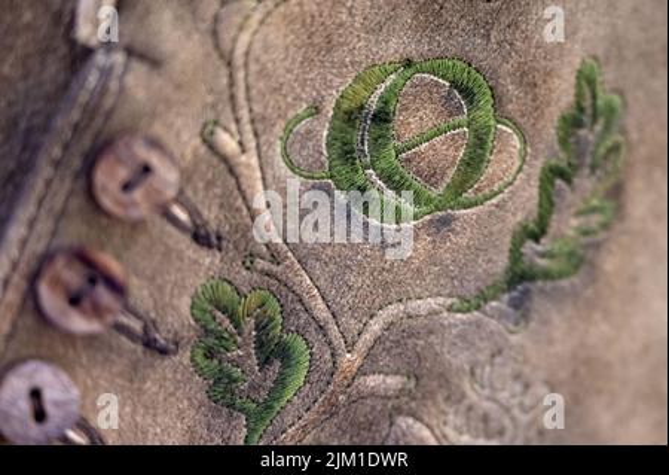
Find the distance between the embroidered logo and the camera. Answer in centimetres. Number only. 23.5
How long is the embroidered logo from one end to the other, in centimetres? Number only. 4.8
